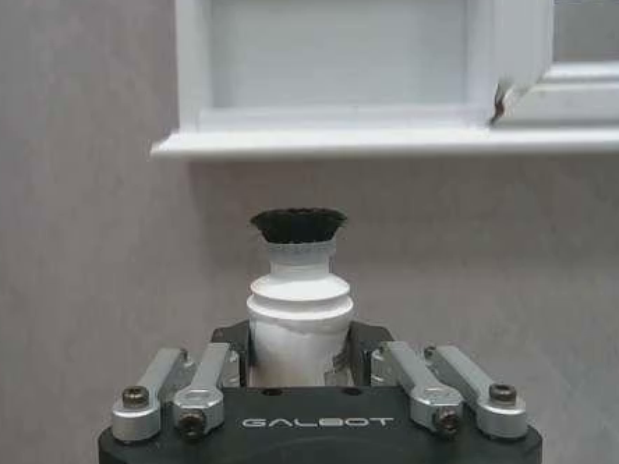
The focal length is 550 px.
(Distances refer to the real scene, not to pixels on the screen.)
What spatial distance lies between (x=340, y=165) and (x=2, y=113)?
0.370 meters

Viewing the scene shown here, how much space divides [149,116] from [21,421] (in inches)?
15.01

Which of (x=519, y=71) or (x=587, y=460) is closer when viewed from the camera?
(x=519, y=71)

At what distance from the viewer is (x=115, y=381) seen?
611 millimetres

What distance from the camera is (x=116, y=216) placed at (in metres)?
0.581

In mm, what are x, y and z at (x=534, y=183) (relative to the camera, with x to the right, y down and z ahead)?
(230, -50, 577)

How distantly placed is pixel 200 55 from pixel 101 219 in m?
0.219

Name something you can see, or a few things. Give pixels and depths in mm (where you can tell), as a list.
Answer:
- bottle (300, 294)
- cabinet (339, 11): 551 mm

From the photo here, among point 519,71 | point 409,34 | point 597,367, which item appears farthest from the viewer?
point 597,367

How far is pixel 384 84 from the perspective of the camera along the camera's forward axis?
22.08 inches

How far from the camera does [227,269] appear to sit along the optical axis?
0.590m

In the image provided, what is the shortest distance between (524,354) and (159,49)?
1.650 feet

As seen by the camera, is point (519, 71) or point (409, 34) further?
point (409, 34)

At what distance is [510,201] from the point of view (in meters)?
0.579

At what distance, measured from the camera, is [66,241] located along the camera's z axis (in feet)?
1.917

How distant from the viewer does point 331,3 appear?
55.0 cm

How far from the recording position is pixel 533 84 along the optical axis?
45.7 cm

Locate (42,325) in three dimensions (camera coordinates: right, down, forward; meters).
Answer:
(-0.299, 0.105, 0.597)
